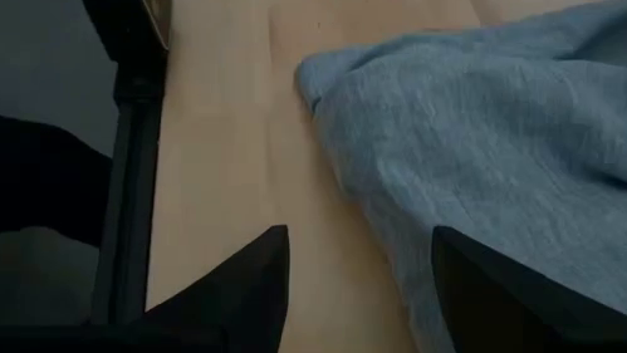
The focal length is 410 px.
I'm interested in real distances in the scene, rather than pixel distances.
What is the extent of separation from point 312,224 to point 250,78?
90 mm

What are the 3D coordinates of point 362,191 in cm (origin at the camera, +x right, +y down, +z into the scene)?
(2.1, 0.6, 17.2)

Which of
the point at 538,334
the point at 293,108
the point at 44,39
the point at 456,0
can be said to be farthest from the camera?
the point at 44,39

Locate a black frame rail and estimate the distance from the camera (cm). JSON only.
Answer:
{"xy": [126, 142], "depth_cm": 19.4}

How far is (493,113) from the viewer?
0.17m

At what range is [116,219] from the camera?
0.18 meters

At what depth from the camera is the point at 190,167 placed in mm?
191

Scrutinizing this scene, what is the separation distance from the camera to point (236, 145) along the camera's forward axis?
20.0cm

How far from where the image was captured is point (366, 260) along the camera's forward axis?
0.18 m

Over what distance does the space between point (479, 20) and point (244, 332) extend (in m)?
0.26

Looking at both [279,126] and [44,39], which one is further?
[44,39]

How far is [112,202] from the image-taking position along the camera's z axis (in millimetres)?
180

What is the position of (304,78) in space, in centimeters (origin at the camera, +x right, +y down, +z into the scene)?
(-0.5, -5.3, 21.8)

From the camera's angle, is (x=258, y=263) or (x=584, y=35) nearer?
(x=258, y=263)

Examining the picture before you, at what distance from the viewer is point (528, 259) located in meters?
0.15

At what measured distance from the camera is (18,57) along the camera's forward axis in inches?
47.49

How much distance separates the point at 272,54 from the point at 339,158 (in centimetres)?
8.6

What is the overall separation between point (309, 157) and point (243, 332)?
140mm
